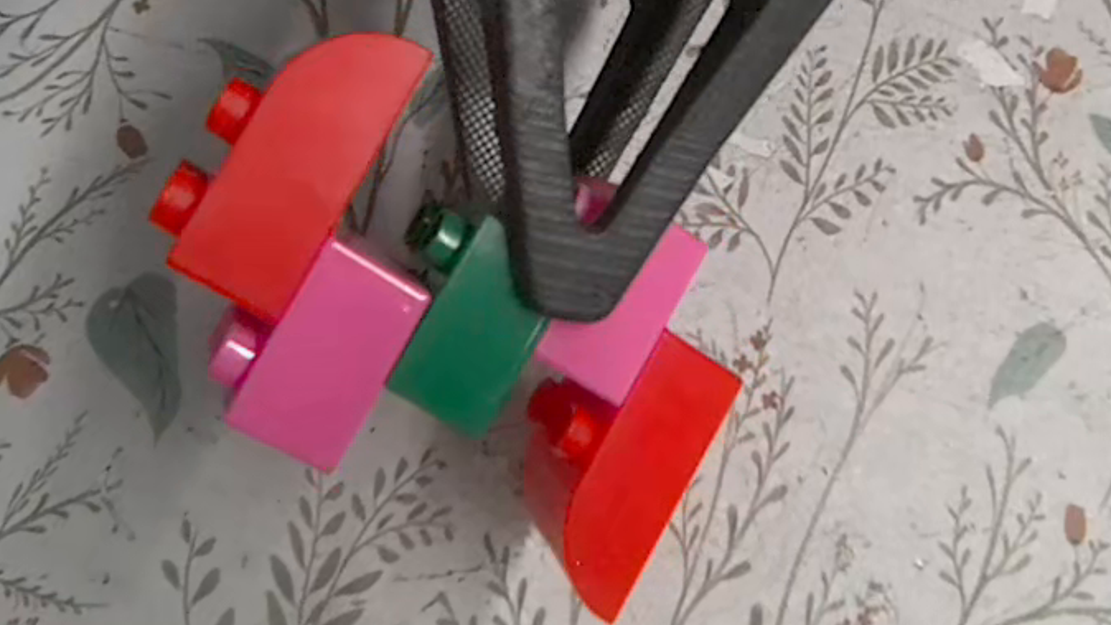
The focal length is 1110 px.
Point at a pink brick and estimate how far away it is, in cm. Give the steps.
Pixel: (310, 386)
Edge pixels: (261, 438), (362, 251)
Size in pixels = sqrt((362 - 261)^2 + (438 - 251)^2) = 213 px
Real size ≈ 3.3 cm
Distance = focal length * real size / size in pixels = 1110 * 3.3 / 213 = 17.2 cm
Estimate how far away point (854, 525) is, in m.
0.248
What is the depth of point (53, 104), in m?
0.259
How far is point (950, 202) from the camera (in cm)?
27.5
